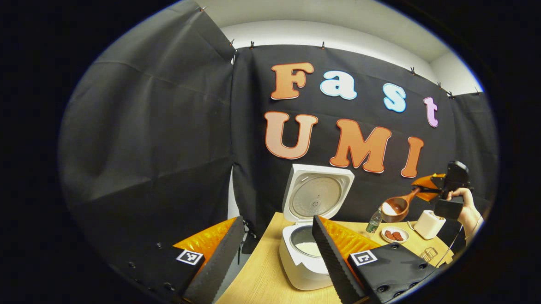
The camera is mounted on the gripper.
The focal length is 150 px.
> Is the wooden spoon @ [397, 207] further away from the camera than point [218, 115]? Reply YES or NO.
NO.
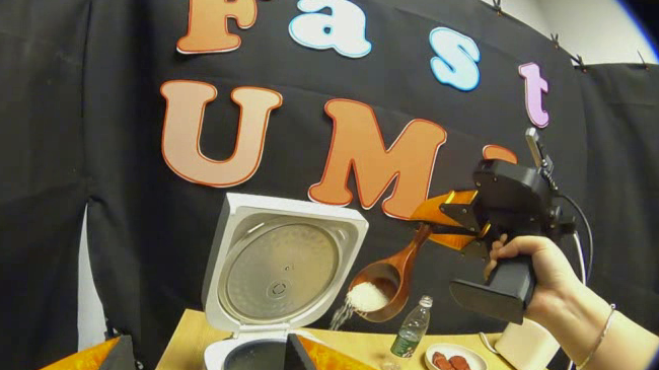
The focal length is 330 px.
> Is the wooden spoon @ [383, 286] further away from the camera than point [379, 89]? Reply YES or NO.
NO.
